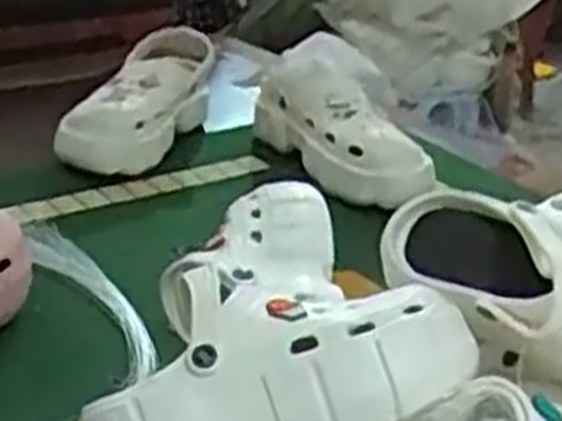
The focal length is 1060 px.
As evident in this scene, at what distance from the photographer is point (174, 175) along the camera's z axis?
3.824 feet

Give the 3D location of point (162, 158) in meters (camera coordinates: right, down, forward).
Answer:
(-0.132, -0.058, 1.184)

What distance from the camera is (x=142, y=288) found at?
1.109 m

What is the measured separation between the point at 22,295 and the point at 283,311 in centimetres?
27.9

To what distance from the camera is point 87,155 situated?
1.117m

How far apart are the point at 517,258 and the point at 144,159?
1.811 feet

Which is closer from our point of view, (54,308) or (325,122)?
(54,308)

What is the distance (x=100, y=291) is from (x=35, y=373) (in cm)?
14.3

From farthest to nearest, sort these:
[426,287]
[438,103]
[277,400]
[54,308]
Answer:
[438,103], [54,308], [426,287], [277,400]

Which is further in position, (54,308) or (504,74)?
(504,74)

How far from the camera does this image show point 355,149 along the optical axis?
1117 millimetres

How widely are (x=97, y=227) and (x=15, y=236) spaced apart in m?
0.220

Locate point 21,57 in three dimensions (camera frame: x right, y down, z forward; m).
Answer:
(-0.368, -0.218, 1.485)

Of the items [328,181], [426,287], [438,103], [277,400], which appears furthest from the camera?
[438,103]

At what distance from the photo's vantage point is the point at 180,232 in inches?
43.27

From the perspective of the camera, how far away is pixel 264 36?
6.296ft

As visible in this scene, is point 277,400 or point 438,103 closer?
point 277,400

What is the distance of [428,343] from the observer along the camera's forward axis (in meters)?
0.638

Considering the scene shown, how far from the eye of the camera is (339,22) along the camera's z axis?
1725 millimetres

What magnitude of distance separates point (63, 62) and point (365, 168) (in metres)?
0.638

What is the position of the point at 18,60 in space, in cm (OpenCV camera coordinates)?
(-37.3, -21.4, 148.8)

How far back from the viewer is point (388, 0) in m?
1.675

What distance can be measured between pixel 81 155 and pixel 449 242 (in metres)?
0.504
